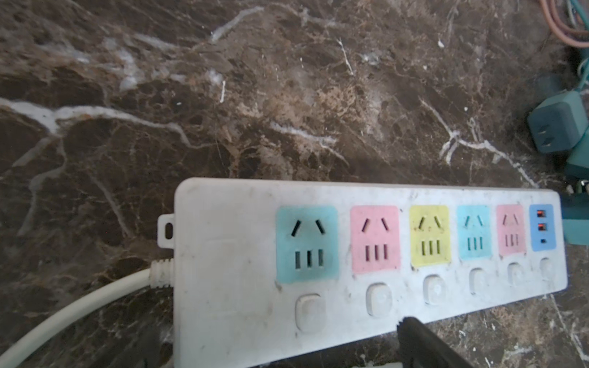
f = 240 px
Prompt: Would the surface at (98,311) be farther from the viewpoint than the surface at (510,345)?
Response: no

Prompt: For this image, determine the depth of the surface at (362,207).
Response: 13.4 cm

Prompt: Check: the surface at (163,29) nearer than 20 cm to camera?
Response: yes

Prompt: For the log: distance between the surface at (362,207) and the surface at (510,345)?
Response: 21.8 cm

